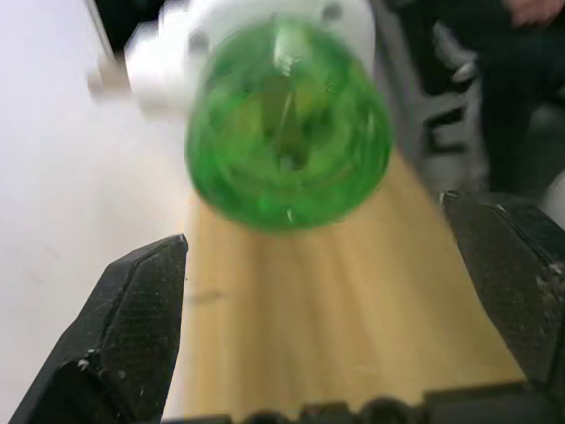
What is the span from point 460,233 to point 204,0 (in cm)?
8.9

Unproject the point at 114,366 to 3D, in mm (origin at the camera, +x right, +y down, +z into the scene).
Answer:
(-27, 25, 64)

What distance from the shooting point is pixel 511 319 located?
0.247 ft

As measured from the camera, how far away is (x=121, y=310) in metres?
0.069

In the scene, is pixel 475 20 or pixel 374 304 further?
pixel 475 20

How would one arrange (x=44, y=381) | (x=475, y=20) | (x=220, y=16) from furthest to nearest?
(x=475, y=20) > (x=220, y=16) > (x=44, y=381)

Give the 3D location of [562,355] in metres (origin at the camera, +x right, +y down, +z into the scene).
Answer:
(0.045, 0.023, 0.064)

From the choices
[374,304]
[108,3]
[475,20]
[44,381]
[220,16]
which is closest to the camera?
[44,381]

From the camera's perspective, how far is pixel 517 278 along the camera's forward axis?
0.073 meters

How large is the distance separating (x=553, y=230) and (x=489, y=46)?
3.265 feet

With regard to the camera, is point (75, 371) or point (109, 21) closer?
point (75, 371)

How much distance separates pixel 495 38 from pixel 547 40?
4.45 inches

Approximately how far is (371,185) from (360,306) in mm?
292

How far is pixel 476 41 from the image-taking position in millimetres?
893

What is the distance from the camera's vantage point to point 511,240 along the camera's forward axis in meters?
0.074

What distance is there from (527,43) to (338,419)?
106.7cm

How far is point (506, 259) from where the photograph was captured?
7.6cm

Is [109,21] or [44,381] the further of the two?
[109,21]

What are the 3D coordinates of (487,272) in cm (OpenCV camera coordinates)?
(4.3, 1.3, 8.3)

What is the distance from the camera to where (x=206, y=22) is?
10.5 centimetres

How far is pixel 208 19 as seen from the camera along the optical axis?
0.344ft

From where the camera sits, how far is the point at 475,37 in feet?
2.925

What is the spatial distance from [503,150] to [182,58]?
3.214ft
